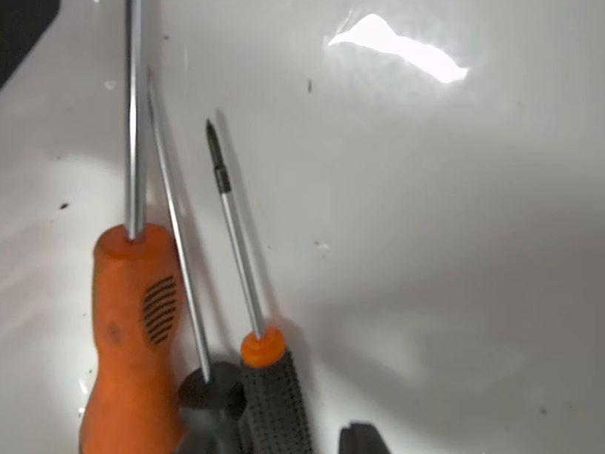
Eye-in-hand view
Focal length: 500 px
the point at (350, 229) observed depth: 10.6 cm
estimated depth of the point at (148, 266): 11.3 cm
farther from viewpoint the point at (221, 268) vs the point at (432, 43): the point at (221, 268)
lens-to-point at (413, 4) distance: 8.4 cm
